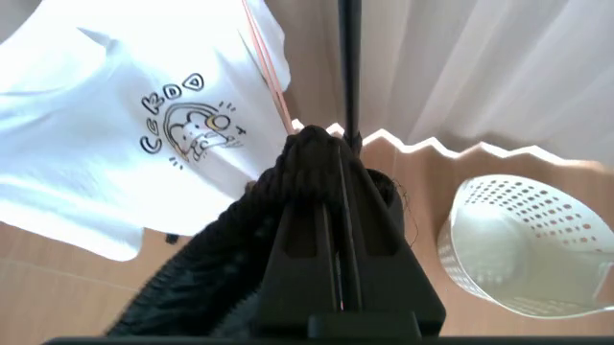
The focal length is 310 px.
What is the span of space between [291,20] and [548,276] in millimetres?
1082

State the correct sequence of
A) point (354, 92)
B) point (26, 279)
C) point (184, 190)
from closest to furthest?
point (354, 92), point (184, 190), point (26, 279)

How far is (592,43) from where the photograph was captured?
0.658 m

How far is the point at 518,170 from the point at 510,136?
0.242m

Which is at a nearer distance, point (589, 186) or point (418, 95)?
point (418, 95)

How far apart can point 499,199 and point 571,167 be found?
0.415m

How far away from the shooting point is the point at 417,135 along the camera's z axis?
1159 mm

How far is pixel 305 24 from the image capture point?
0.758 metres

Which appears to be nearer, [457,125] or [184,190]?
[184,190]

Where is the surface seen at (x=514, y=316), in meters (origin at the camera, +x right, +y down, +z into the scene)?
(0.717, 0.496, 1.055)

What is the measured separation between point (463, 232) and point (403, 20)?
81.6 cm

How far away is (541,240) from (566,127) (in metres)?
0.377

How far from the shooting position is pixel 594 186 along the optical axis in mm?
1152

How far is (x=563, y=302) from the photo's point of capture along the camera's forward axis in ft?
2.786

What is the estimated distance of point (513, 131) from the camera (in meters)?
1.033

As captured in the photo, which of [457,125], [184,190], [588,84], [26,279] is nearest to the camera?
[184,190]

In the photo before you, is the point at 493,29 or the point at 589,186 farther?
the point at 589,186

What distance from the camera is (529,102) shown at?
0.871m

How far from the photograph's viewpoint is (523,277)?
104.6 cm

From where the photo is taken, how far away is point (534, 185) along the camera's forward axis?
902 millimetres

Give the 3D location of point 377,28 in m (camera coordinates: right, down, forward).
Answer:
(0.164, -0.335, 0.713)

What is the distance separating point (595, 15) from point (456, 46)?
0.244m

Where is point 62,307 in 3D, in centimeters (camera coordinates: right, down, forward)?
(-101.8, 56.1, 127.3)
